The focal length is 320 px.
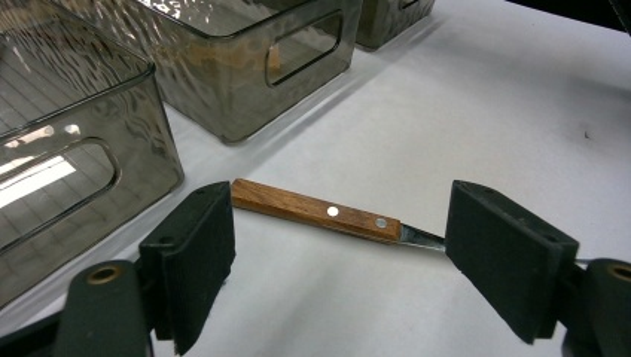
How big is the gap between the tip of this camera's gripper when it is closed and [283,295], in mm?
71

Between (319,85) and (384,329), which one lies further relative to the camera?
(319,85)

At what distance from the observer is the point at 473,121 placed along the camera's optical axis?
26.6 cm

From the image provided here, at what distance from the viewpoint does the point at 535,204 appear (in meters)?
0.212

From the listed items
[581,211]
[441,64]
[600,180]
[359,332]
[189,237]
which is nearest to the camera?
[189,237]

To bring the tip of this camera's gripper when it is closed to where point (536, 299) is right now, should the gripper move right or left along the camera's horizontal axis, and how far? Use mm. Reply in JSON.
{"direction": "right", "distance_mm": 38}

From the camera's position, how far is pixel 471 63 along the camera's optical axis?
1.082 feet

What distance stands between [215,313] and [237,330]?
14 millimetres

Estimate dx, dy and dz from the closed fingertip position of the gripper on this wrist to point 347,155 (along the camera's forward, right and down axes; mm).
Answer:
(112, 13, -24)

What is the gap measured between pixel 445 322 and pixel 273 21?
0.604 feet

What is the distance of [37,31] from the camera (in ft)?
0.725

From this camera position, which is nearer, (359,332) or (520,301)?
(520,301)

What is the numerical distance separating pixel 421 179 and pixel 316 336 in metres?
0.123

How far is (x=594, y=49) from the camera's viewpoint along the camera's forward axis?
37.9 cm

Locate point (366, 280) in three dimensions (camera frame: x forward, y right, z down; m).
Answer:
(0.167, 0.027, 0.053)

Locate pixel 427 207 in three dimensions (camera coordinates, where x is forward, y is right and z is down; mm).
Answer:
(202, 70, 18)

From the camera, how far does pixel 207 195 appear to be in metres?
0.088

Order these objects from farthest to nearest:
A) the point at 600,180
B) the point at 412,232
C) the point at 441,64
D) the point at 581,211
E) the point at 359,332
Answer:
the point at 441,64 > the point at 600,180 > the point at 581,211 > the point at 412,232 > the point at 359,332

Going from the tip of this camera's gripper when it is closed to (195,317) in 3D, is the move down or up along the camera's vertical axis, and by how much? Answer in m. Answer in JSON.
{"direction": "down", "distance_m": 0.023}

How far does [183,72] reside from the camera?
7.80 inches

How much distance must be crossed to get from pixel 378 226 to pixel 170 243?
0.126m

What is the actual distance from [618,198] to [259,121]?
0.834 ft

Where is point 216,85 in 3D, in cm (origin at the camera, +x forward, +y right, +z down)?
(18.6, -5.7, -5.4)

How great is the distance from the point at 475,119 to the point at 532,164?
0.183ft

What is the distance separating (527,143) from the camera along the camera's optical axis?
25.3 centimetres

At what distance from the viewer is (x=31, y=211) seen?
0.171 m

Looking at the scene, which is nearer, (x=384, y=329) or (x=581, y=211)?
(x=384, y=329)
